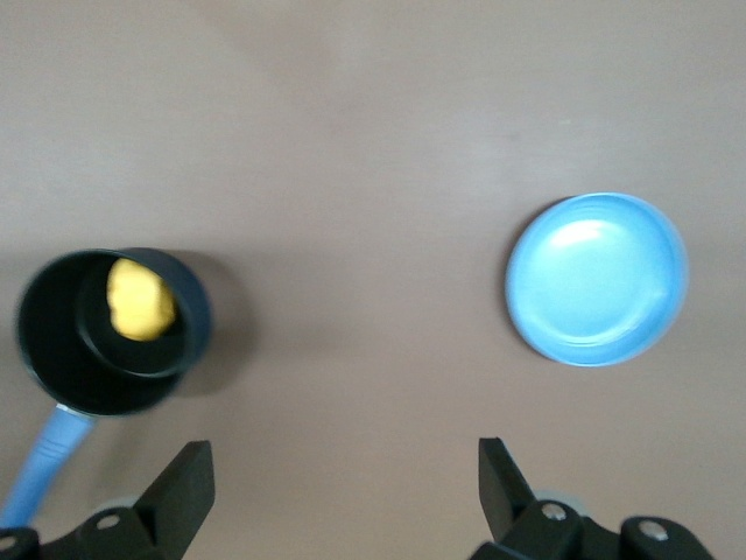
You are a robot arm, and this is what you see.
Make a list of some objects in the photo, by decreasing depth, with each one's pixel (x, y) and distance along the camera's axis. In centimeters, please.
1. blue plate: [599, 279]; 51.5 cm
2. black pot: [68, 341]; 49.1 cm
3. yellow object: [142, 307]; 46.9 cm

